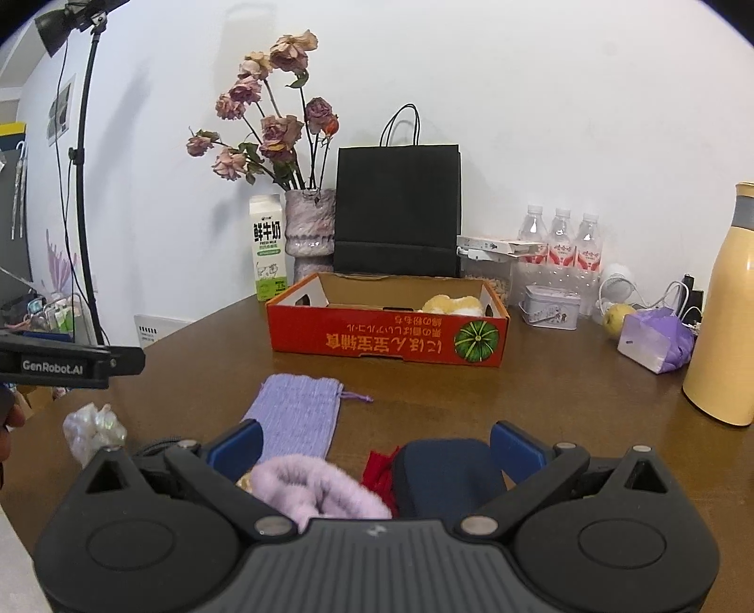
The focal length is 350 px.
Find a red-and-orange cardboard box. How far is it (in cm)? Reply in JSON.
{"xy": [331, 313], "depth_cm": 45.2}
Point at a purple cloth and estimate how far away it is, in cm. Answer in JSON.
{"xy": [297, 409], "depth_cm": 34.7}
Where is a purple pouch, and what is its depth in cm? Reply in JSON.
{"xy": [655, 339], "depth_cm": 41.5}
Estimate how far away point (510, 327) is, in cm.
59.2
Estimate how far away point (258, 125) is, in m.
0.763
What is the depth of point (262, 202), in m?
0.691
